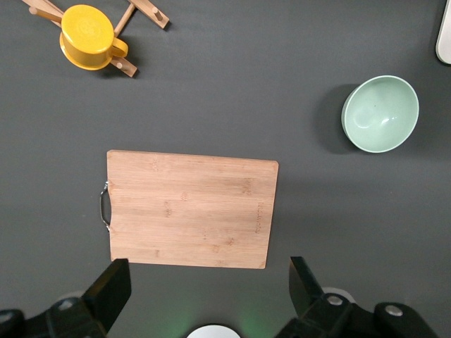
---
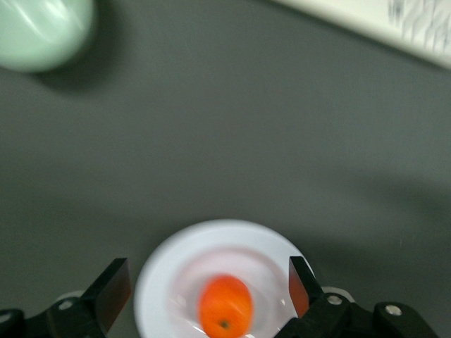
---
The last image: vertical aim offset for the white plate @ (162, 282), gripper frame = 9.2 cm down
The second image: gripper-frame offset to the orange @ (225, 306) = 0.8 cm to the right, then 11.0 cm down, then 14.7 cm forward
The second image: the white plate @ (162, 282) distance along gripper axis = 16.9 cm
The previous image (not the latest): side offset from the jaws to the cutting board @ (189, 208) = 6.7 cm to the left
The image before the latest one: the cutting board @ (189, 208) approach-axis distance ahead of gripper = 38.8 cm
